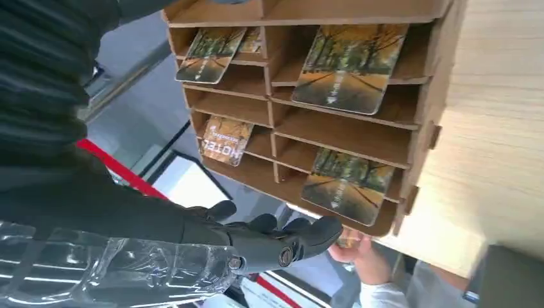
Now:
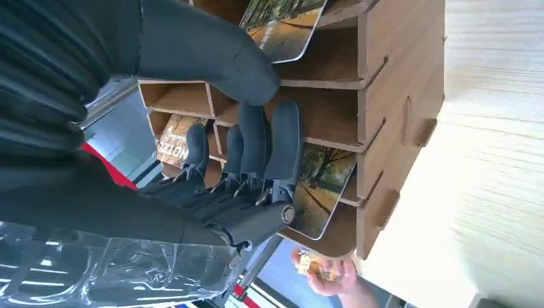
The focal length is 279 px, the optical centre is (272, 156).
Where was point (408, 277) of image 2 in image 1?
[420, 235]
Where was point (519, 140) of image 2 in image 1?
[520, 93]
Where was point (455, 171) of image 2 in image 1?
[462, 128]
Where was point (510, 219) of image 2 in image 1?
[514, 166]
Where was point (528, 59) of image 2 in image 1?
[528, 17]
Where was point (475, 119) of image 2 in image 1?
[480, 78]
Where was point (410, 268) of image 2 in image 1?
[422, 226]
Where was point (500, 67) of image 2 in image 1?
[503, 27]
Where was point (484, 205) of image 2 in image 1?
[490, 156]
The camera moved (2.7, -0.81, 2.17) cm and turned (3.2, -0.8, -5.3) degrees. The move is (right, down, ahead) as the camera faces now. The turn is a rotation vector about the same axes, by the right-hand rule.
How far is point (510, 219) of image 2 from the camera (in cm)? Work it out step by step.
Same point in image 1: (514, 166)
Lens distortion: small
Without the rotation = (514, 166) rotated by (-3.2, 0.8, 5.3) degrees = (520, 205)
Disparity in y = 205 - 219 = -14 px
Pixels from centre = 205 - 156 = 49 px
Depth = (focal length × move down - pixels from centre × move ahead) / disparity = (279 × (-0.81) - 49 × 2.17) / (-14) = (-225.99 - 106.33) / (-14) = -332.32 / (-14) = 23.7 cm
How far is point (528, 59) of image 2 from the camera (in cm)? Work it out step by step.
Same point in image 1: (528, 17)
Lens distortion: small
Without the rotation = (528, 17) rotated by (-3.2, 0.8, 5.3) degrees = (540, 58)
Disparity in x = 540 - 528 = 12 px
Pixels from centre = 540 - 272 = 268 px
Depth = (focal length × move right - pixels from centre × move ahead) / disparity = (279 × 2.7 - 268 × 2.17) / 12 = (753.3 - 581.56) / 12 = 171.74 / 12 = 14.3 cm
